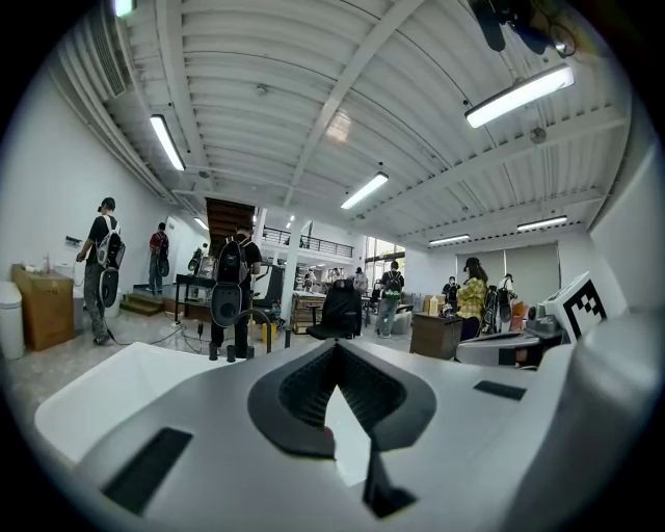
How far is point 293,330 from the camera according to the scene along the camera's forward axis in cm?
291.7

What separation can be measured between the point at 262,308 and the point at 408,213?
13.158 feet

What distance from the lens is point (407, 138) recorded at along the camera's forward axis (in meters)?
1.51

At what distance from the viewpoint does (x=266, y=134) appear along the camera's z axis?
64.58 inches

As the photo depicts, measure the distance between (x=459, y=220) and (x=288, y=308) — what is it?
452.0cm

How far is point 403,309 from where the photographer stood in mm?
3915

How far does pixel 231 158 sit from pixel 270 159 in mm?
715

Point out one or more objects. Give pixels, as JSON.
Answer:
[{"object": "bathtub", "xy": [115, 379]}]

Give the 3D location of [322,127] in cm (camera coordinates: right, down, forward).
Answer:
(-12.1, -154.9, 142.9)

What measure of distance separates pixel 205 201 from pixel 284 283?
2.91 metres

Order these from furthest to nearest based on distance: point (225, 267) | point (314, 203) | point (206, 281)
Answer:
point (314, 203) → point (206, 281) → point (225, 267)

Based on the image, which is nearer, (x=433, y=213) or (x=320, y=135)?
(x=320, y=135)

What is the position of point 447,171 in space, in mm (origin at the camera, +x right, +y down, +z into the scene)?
(1685, -1376, 1821)

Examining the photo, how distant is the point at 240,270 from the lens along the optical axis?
1.42 metres

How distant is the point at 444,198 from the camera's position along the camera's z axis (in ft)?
8.30

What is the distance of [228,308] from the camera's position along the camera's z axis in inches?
52.23

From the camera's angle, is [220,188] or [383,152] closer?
[383,152]

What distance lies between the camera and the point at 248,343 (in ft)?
6.67
